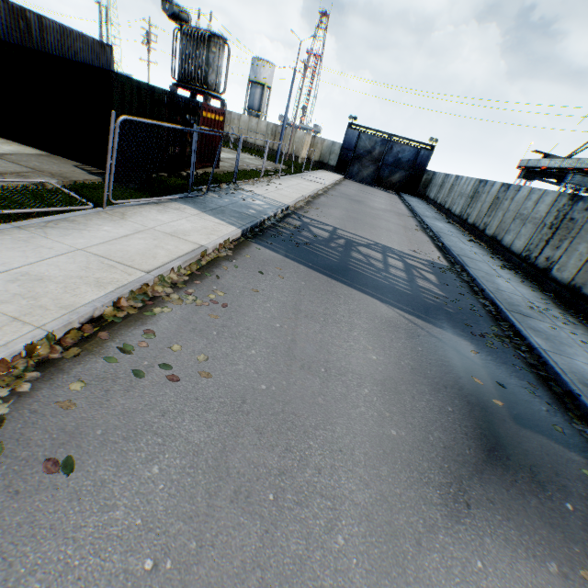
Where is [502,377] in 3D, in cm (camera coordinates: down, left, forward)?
(153, -382, 539)

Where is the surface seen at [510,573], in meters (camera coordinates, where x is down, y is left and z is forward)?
(2.46, -1.90, 2.59)

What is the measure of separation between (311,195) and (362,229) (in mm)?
6183

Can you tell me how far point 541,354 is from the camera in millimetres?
6223

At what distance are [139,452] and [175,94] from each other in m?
13.6

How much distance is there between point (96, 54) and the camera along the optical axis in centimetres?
2766

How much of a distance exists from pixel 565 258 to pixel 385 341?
9.82 metres

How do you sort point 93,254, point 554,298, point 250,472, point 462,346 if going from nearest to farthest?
1. point 250,472
2. point 93,254
3. point 462,346
4. point 554,298

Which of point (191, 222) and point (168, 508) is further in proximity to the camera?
point (191, 222)

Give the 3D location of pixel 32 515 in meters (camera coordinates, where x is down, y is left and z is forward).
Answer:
(1.61, 1.90, 2.13)

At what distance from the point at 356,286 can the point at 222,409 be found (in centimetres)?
498

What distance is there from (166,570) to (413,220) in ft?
71.6

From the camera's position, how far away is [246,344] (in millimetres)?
4402

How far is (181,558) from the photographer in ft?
7.00

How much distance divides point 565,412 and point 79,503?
6766 millimetres

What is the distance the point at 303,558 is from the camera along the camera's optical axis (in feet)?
7.59

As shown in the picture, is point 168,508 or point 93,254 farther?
point 93,254

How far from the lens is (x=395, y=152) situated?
3725 centimetres

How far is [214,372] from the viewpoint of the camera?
12.3 feet

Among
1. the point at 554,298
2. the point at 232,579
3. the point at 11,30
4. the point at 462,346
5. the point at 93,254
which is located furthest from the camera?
the point at 11,30

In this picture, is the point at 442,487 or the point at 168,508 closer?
the point at 168,508

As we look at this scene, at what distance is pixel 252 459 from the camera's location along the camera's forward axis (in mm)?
2895

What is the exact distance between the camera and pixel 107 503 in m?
2.31
